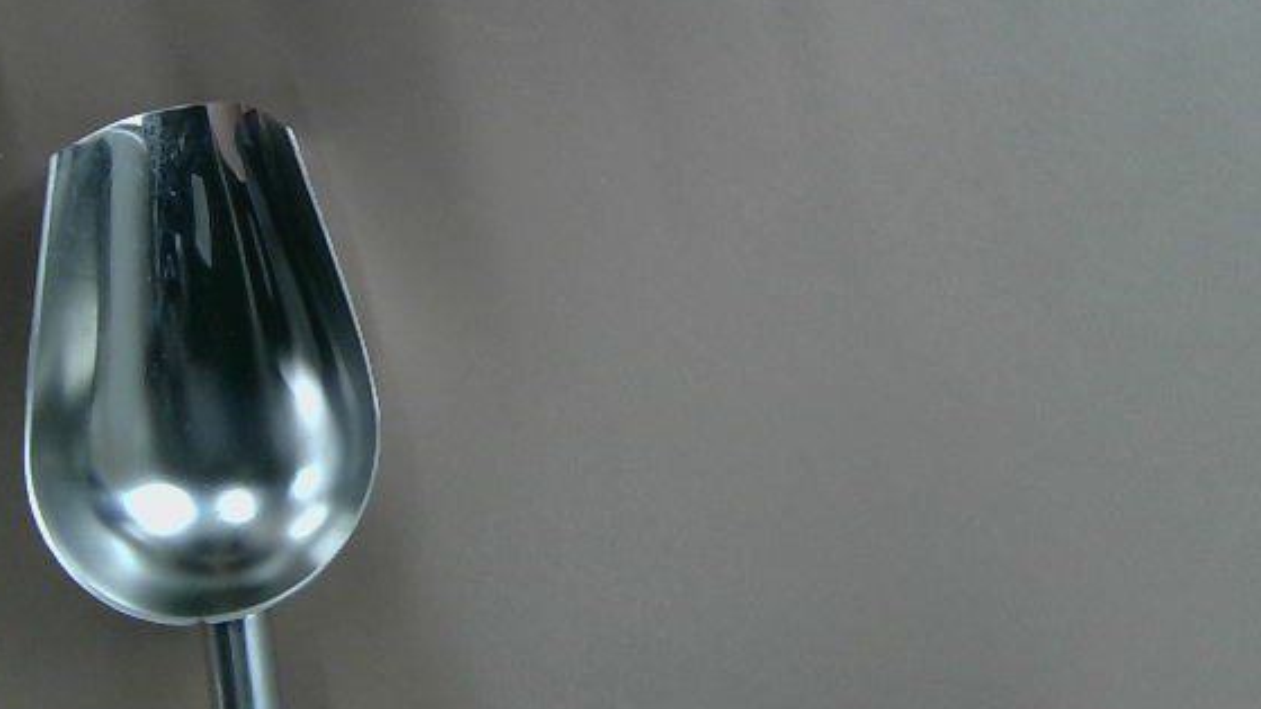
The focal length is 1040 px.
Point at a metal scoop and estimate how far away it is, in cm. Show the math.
Location: (203, 379)
Opposite edges: (25, 442), (377, 442)
Span in the image = 377 - 25 = 352 px
Real span ~ 9.7 cm
Depth = focal length * real span / span in the image = 1040 * 9.7 / 352 = 28.7 cm
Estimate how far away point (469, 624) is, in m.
0.341
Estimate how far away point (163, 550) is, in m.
0.300
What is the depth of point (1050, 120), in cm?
34.2
